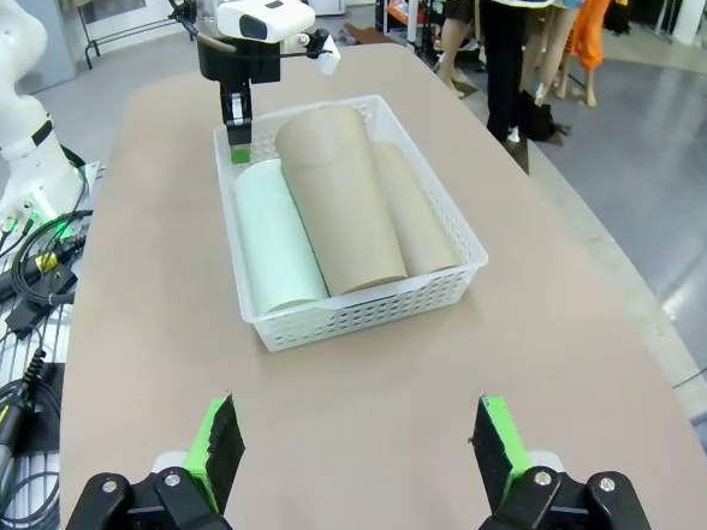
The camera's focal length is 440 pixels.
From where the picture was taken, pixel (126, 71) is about 286.7cm away.
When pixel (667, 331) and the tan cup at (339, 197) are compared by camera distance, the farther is pixel (667, 331).
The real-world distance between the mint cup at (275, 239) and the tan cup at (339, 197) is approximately 7.1cm.
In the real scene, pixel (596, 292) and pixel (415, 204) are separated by 22.6cm, point to point.
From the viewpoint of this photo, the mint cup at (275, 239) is 37.1cm away.
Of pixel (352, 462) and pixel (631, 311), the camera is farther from pixel (631, 311).
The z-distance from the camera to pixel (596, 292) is 42.7cm.
